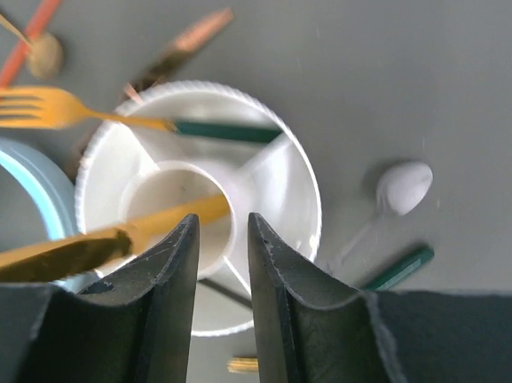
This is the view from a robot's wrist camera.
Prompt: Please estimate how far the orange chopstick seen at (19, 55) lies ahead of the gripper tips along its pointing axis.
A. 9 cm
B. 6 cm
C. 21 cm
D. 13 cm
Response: C

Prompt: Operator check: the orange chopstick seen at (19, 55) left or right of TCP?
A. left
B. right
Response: A

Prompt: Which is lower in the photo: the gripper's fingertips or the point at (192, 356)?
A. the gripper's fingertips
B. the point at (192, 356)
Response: B

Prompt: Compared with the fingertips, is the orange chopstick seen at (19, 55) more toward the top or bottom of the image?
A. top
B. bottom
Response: A

